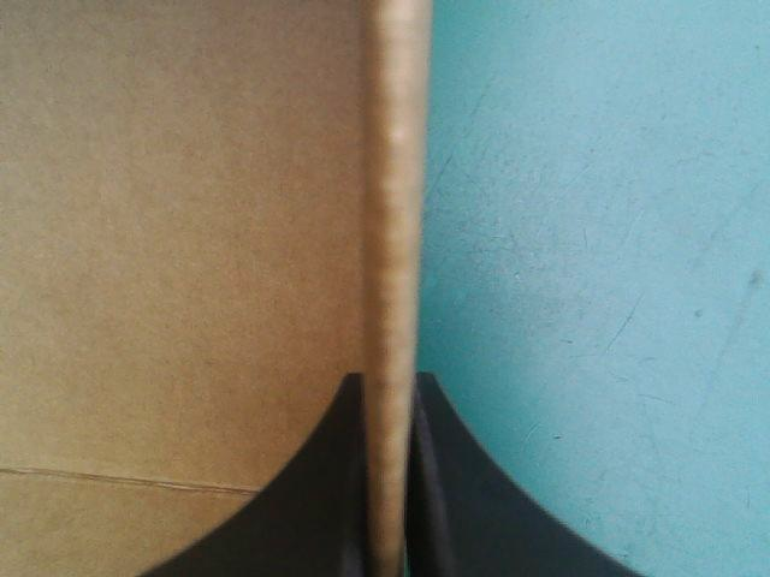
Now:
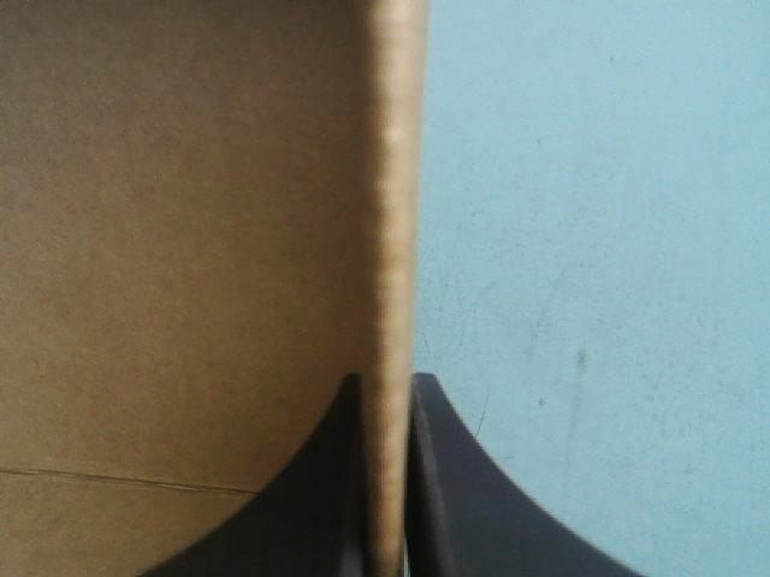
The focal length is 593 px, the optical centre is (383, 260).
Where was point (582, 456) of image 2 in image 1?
[733, 373]
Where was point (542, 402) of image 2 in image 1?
[698, 313]
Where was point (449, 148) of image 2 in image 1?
[648, 45]
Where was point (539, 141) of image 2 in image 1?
[755, 44]
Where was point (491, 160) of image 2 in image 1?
[694, 61]
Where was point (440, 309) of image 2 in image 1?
[606, 208]
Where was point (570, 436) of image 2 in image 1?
[723, 353]
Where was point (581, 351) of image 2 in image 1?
[756, 271]
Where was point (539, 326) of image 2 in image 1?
[713, 239]
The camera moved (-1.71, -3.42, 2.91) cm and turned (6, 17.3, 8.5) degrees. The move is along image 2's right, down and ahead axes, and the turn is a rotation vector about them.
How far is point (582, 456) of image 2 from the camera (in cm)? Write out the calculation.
Same point in image 1: (733, 373)
Lens distortion: small
Corrected for the turn = (733, 373) rotated by (-6, -17.3, -8.5) degrees = (543, 386)
Shift in y = 386 - 456 = -70 px
Pixels from centre = 386 - 260 = 126 px
Depth = (focal length * move down - pixels from centre * move ahead) / shift = (593 * (-3.42) - 126 * 2.91) / (-70) = (-2028.06 - 366.66) / (-70) = -2394.72 / (-70) = 34.2 cm
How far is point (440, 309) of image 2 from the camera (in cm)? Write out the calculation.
Same point in image 1: (606, 208)
Lens distortion: small
Corrected for the turn = (606, 208) rotated by (-6, -17.3, -8.5) degrees = (412, 254)
Shift in y = 254 - 309 = -55 px
Pixels from centre = 254 - 260 = -6 px
Depth = (focal length * move down - pixels from centre * move ahead) / shift = (593 * (-3.42) - (-6) * 2.91) / (-55) = (-2028.06 - (-17.46)) / (-55) = -2010.6 / (-55) = 36.6 cm
